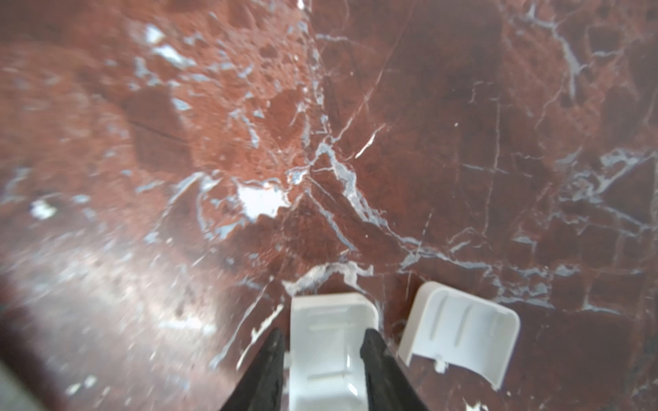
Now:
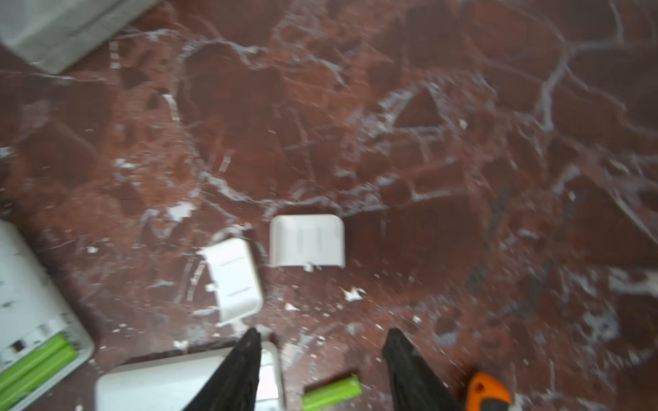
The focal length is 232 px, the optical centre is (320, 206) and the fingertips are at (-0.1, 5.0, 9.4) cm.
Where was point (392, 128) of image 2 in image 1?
[599, 199]
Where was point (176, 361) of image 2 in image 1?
out of view
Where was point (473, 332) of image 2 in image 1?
out of view
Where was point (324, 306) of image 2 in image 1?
out of view
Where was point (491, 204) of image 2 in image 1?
[646, 341]
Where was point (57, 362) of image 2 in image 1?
out of view
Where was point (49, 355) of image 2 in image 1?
out of view
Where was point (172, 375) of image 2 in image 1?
out of view
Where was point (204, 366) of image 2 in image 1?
out of view
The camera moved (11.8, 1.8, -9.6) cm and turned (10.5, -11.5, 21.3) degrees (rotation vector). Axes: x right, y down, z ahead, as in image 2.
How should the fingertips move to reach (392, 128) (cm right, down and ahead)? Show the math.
In image 1: (599, 199)
Lens distortion: small
Without the rotation = (599, 199) rotated by (-10.5, 11.5, -21.3) degrees = (712, 104)
Parallax in x = 712 - 392 = 320 px
Pixels from centre = 712 - 320 = 392 px
Depth = (focal length × move right - pixels from centre × move ahead) / parallax = (232 × 11.8 - 392 × (-9.6)) / 320 = (2737.6 - (-3763.2)) / 320 = 6500.8 / 320 = 20.3 cm
Right of the camera ≈ 6.3 cm
Down from the camera ≈ -6.4 cm
Offset = (right, down, depth) - fingertips = (6.3, -6.4, 20.3) - (-0.1, 5.0, 9.4) = (6.4, -11.4, 10.9) cm
If I closed now, would that point be between the fingertips? no
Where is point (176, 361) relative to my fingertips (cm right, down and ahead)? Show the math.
In image 1: out of view, so can't triangulate
Depth by eye ≈ 16.9 cm
Right of the camera ≈ -10.5 cm
Down from the camera ≈ 10.5 cm
Offset = (right, down, depth) - fingertips = (-10.5, 10.5, 16.9) - (-0.1, 5.0, 9.4) = (-10.4, 5.5, 7.5) cm
If I closed now, would that point be between the fingertips? no
